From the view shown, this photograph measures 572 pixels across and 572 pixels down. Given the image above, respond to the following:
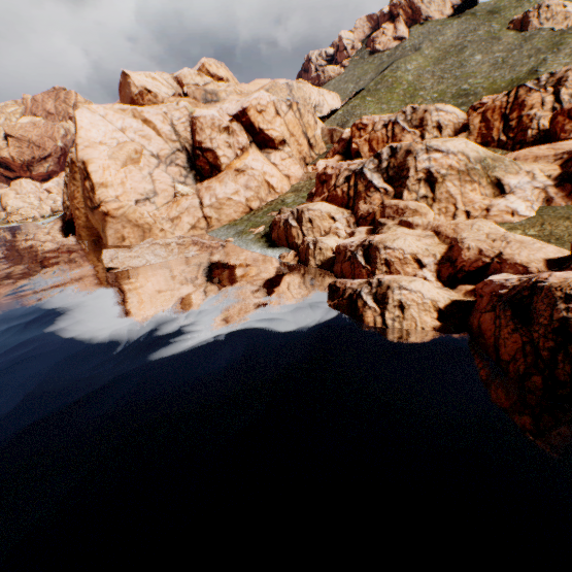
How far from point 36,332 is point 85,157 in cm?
3624

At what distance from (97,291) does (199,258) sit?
10921 mm

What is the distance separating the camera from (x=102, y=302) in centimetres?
2471

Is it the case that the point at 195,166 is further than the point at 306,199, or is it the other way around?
the point at 195,166

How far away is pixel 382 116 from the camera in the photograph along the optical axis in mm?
55625

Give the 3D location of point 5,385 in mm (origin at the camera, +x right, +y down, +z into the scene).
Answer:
(-13209, 4709, 15053)

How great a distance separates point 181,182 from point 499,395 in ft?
183

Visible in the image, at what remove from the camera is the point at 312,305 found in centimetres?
2112

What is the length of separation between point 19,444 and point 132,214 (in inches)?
1546

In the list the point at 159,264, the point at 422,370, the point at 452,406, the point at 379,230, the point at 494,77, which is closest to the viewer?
the point at 452,406

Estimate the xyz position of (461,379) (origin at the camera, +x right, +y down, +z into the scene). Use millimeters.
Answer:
(6964, 3737, 13267)

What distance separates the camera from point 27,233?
66105mm

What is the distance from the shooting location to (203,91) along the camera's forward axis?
63.1 meters

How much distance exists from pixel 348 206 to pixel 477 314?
18.8m

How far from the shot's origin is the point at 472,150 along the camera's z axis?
28058 millimetres

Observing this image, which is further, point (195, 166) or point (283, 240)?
point (195, 166)

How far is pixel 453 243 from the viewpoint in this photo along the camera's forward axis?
21.2m

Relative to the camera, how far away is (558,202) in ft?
81.8

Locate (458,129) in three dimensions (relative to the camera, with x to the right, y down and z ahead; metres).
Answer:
(25.49, -23.22, 50.22)

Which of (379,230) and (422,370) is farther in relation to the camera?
(379,230)

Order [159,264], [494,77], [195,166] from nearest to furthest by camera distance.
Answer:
[159,264] → [195,166] → [494,77]

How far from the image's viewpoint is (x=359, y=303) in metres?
18.8

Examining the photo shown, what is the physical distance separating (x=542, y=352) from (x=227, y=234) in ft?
125
